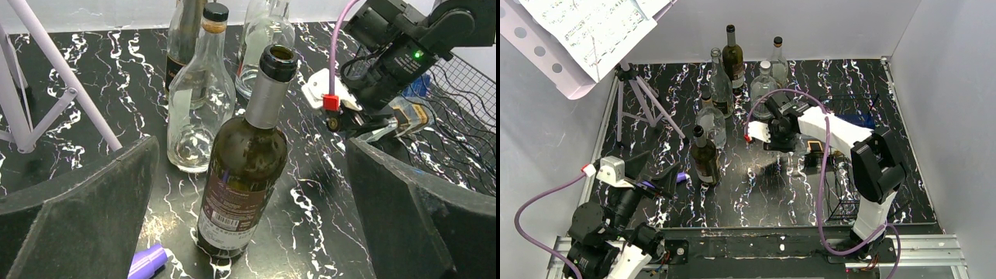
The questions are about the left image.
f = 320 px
| fingertip distance (the purple marker at pixel (143, 267)) (cm) | 29 |
| the dark upright bottle at pixel (244, 178) offset left or right of the jaws (cm; positive means right) | -1 |
| gripper approach offset of the dark upright bottle at pixel (244, 178) (cm) | 6 |
